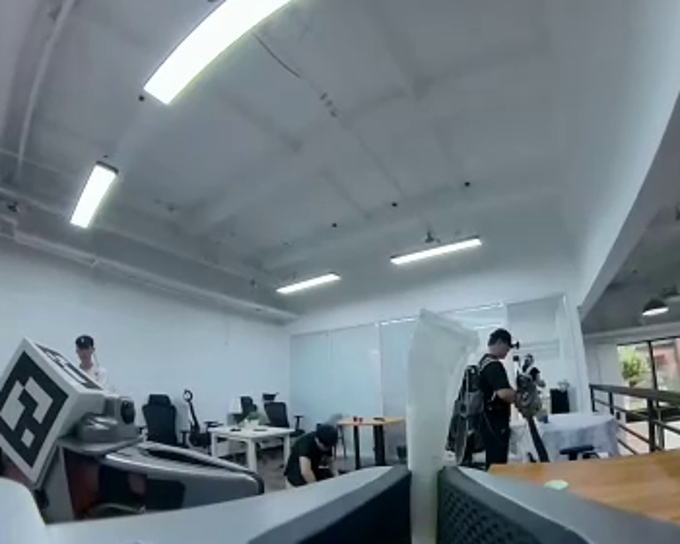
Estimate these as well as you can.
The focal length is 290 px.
Measured in 3D, the distance from the spot at pixel <533, 253> to the spot at pixel <533, 247> is 0.3 feet.
The distance between the lens and the spot at pixel <255, 317> is 20.1 feet.
As far as I can tell, the spot at pixel <352, 107> is 9.6 feet from the camera.
